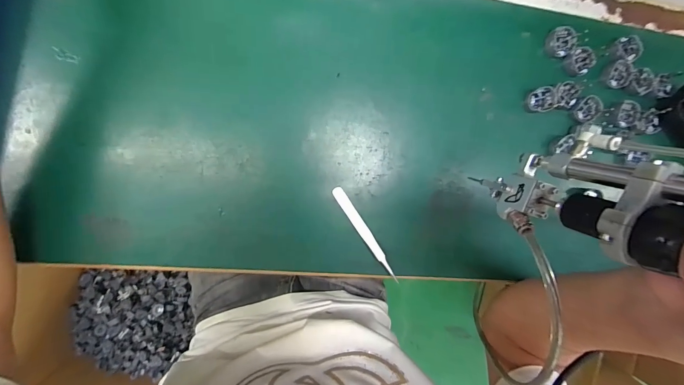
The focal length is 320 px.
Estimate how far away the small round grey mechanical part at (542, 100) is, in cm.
33.6
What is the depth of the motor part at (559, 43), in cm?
33.3
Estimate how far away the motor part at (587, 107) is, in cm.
34.0
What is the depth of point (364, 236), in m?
0.313
